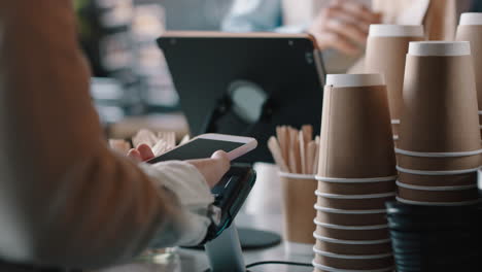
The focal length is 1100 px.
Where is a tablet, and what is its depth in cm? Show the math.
Position in the image: (246, 81)
Endpoints: (170, 69), (320, 96)
Span in pixels = sqrt((320 - 170)^2 + (96 - 69)^2) = 152 px
Real span ≈ 22.5 cm
Depth = focal length * real span / span in pixels = 1100 * 22.5 / 152 = 162.8 cm
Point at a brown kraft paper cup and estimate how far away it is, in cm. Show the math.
Position in the image: (355, 130)
Endpoints: (352, 74), (358, 177)
Span in pixels = sqrt((358 - 352)^2 + (177 - 74)^2) = 103 px
Real span ≈ 11.3 cm
Depth = focal length * real span / span in pixels = 1100 * 11.3 / 103 = 120.7 cm
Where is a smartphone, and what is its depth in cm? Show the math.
Position in the image: (209, 147)
Endpoints: (147, 161), (256, 141)
Span in pixels = sqrt((256 - 147)^2 + (161 - 141)^2) = 111 px
Real span ≈ 12.8 cm
Depth = focal length * real span / span in pixels = 1100 * 12.8 / 111 = 126.8 cm
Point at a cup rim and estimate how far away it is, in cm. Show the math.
Position in the image: (355, 179)
Endpoints: (316, 179), (397, 177)
Span in pixels = sqrt((397 - 316)^2 + (179 - 177)^2) = 81 px
Real span ≈ 8.8 cm
Depth = focal length * real span / span in pixels = 1100 * 8.8 / 81 = 119.5 cm
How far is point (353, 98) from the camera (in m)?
1.20
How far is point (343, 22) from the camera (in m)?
1.94
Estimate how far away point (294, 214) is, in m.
1.48
